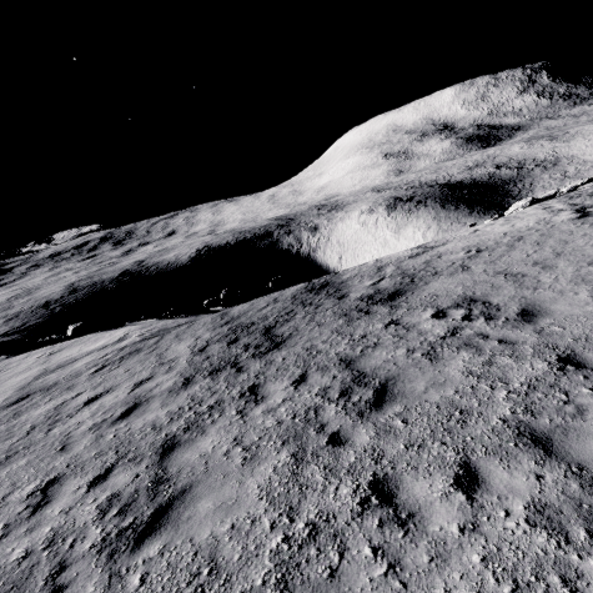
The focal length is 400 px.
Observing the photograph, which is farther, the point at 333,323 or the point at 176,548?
the point at 333,323

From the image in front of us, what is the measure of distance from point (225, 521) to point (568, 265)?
1113cm

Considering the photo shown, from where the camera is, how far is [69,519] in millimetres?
5781

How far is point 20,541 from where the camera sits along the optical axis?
18.3 feet

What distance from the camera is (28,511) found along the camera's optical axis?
20.4 ft

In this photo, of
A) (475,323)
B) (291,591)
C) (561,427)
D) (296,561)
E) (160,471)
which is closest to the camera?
(291,591)

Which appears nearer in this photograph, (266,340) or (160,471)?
(160,471)

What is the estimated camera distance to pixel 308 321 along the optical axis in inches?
478

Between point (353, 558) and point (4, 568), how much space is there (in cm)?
477

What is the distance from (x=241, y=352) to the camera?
11.0 m

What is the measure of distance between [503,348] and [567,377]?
1.40 meters

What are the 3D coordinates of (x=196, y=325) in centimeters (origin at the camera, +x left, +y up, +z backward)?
(384, -115, -1503)

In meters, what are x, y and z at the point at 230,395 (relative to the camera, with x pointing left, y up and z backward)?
(1.46, -2.18, -8.58)

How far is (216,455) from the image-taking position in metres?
6.53

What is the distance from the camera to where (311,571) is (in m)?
4.12

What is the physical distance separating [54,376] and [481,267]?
14.6 metres

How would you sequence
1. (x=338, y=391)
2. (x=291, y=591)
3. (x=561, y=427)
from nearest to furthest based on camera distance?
(x=291, y=591) < (x=561, y=427) < (x=338, y=391)

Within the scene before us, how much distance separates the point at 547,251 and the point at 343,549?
12218 millimetres

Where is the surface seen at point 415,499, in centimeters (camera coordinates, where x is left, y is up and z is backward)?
(-140, -244, -474)

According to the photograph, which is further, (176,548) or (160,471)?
(160,471)

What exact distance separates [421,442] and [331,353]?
3906 mm

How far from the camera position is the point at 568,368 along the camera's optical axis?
664 cm

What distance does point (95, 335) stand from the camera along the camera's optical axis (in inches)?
738
